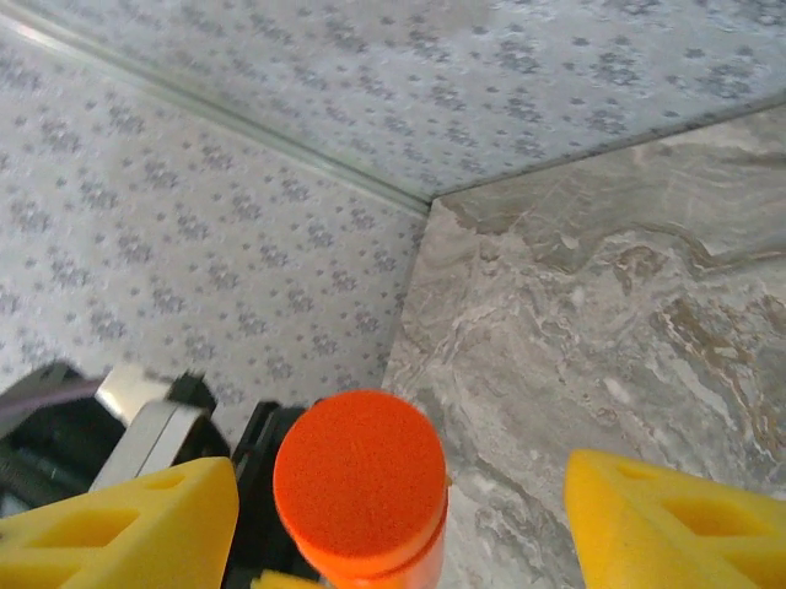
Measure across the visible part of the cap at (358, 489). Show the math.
True span ~ 5.1 cm
Edge pixels: (273, 489), (447, 489)
Apparent span = 447 - 273 = 174 px
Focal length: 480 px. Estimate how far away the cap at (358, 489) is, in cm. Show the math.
Depth = focal length * true span / apparent span = 480 * 5.1 / 174 = 14.1 cm
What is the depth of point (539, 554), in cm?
45.4
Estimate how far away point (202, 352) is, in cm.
74.3
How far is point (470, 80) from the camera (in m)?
0.498
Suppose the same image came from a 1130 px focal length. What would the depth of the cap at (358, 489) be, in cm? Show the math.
Depth = focal length * true span / apparent span = 1130 * 5.1 / 174 = 33.1 cm
